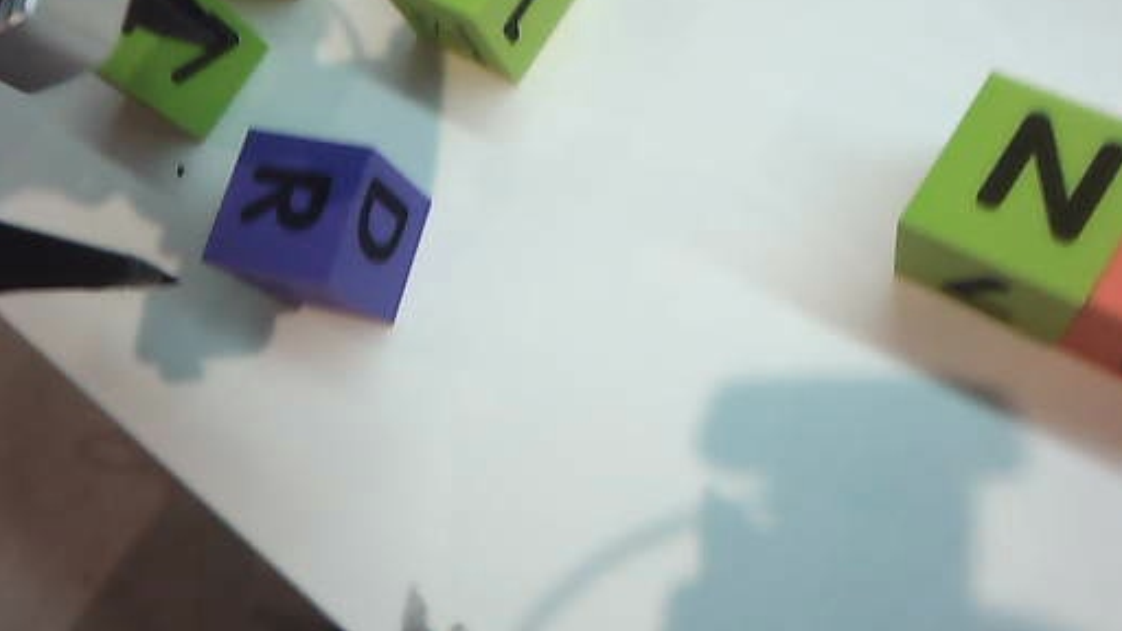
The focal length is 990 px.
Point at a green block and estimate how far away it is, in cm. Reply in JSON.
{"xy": [1015, 222], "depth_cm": 25.9}
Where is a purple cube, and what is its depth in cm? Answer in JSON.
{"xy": [318, 222], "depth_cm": 32.5}
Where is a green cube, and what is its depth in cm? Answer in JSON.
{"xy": [182, 79], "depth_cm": 39.0}
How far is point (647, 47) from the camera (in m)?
0.366
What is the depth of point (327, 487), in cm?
35.2
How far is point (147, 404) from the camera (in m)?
0.385
